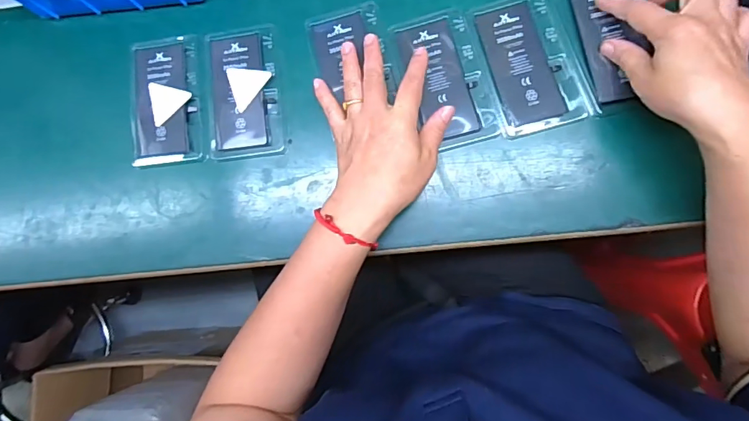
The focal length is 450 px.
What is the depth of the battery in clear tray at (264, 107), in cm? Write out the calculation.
Endpoints: (235, 32), (250, 156)
Physical size ≈ 12.1 cm
Apparent size = sqrt((250 - 235)^2 + (156 - 32)^2) = 125 px
Depth = focal length * physical size / apparent size = 450 * 12.1 / 125 = 43.6 cm
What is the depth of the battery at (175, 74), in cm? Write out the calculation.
Endpoints: (164, 40), (167, 164)
Physical size ≈ 12.4 cm
Apparent size = sqrt((167 - 164)^2 + (164 - 40)^2) = 124 px
Depth = focal length * physical size / apparent size = 450 * 12.4 / 124 = 45.0 cm
